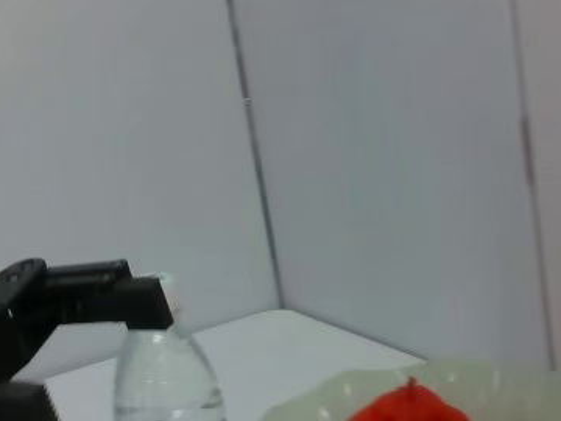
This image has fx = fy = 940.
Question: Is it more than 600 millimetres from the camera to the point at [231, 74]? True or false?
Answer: True

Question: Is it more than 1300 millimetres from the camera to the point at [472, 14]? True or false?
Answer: False

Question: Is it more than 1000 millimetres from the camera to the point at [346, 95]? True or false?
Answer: False

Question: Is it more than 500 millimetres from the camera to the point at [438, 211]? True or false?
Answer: True

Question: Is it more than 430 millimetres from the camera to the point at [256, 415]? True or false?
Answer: True

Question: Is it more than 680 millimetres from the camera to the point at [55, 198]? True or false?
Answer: True

